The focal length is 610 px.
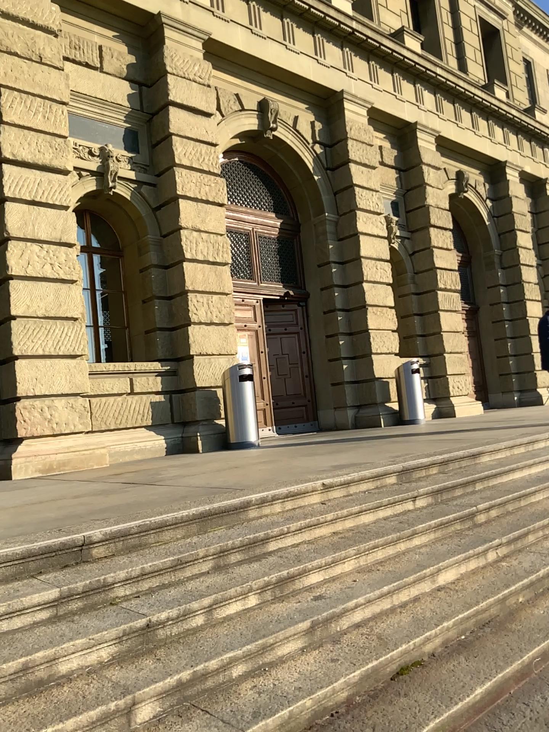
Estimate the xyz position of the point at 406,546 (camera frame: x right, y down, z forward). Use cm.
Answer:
(83, 118, 378)

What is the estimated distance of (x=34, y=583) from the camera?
274 centimetres

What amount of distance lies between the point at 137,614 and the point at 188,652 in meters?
0.30

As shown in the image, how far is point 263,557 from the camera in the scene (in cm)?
335

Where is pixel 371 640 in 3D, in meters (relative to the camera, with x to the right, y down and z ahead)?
(0.46, 1.32, 2.83)

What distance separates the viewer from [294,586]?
3119mm

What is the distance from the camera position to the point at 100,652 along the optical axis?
2.43 meters

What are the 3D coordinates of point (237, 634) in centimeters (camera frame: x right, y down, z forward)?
(-16, 122, 268)

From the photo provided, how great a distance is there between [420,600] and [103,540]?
1708 millimetres

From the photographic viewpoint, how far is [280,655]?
8.58 ft

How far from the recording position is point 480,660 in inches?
109

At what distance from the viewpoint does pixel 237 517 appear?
147 inches

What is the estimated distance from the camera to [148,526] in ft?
11.3

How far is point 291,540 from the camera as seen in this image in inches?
141
